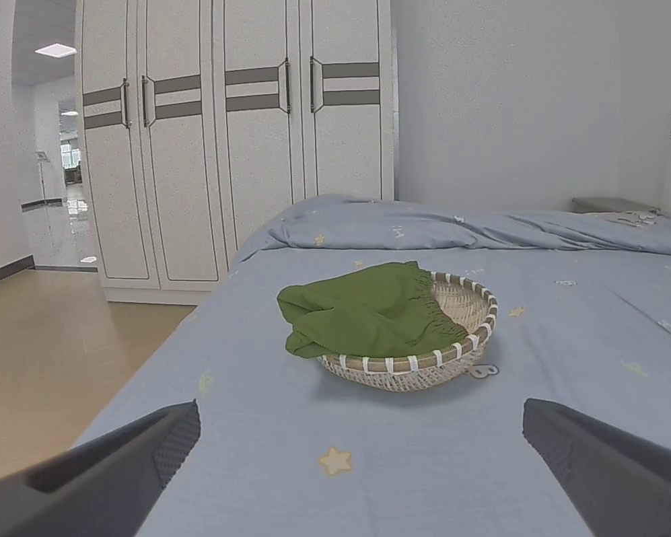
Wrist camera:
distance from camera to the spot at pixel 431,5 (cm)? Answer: 162.0 cm.
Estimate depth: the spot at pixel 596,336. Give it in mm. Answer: 496 mm.
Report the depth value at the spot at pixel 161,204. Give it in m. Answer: 1.576 m.
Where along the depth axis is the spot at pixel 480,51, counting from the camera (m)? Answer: 1.689 m.
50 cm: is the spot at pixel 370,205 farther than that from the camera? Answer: Yes.
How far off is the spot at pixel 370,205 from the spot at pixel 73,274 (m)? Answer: 2.379 m.
